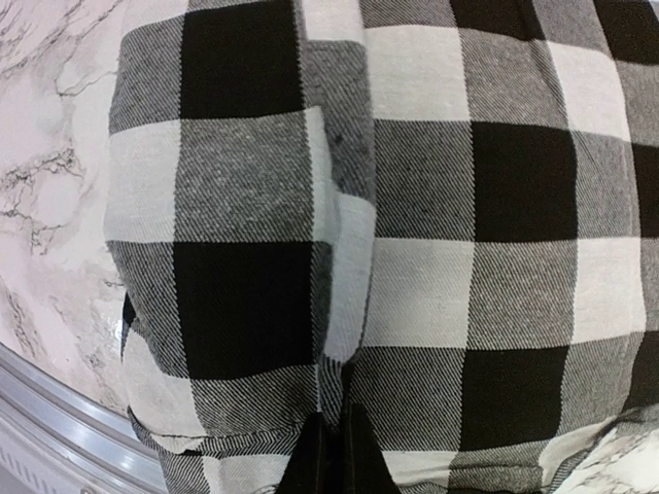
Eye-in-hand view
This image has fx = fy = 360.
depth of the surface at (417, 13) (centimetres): 10.8
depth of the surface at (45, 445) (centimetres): 15.5
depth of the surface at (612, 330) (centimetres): 10.3
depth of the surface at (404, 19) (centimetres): 10.9
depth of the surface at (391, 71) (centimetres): 11.1
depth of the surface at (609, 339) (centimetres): 10.3
